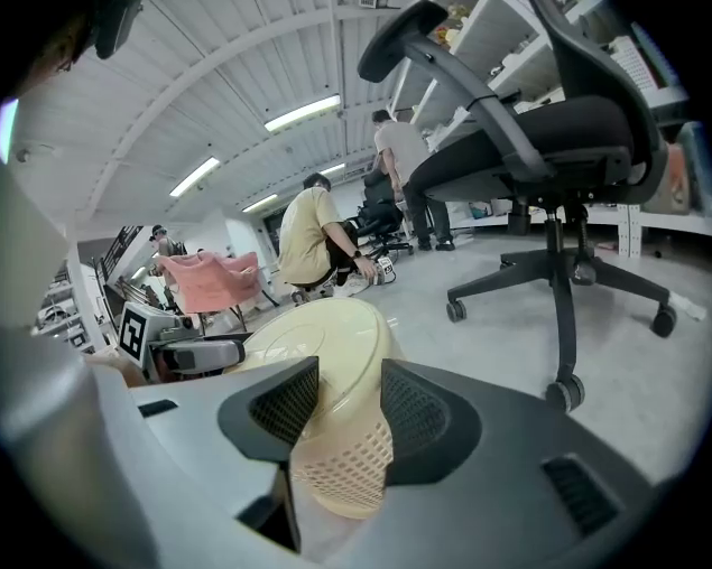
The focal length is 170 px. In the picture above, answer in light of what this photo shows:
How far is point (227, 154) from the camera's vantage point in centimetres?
225.4

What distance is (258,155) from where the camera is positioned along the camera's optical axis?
279.5cm

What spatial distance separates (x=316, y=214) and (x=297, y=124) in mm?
3143

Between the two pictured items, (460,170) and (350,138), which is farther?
(350,138)

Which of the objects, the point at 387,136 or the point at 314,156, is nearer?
the point at 387,136

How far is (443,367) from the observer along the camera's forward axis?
37.1 centimetres

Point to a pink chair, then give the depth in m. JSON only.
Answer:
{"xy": [216, 278], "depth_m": 0.979}

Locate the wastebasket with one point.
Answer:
[333, 346]

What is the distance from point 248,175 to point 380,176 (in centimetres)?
363.1

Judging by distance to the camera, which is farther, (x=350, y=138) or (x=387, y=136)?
(x=350, y=138)

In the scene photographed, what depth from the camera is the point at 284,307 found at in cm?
153.9

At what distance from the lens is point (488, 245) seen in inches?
43.36

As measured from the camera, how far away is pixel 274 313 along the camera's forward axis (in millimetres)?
1469

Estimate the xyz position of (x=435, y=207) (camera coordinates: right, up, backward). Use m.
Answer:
(0.713, 0.679, -1.348)

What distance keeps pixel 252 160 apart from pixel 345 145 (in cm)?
246.1

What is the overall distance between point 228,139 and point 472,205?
3.836 metres

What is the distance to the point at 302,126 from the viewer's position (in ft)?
8.140

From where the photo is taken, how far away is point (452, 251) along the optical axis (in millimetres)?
1334

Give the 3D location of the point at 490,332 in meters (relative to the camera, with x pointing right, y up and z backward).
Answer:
(0.382, -0.138, -0.402)
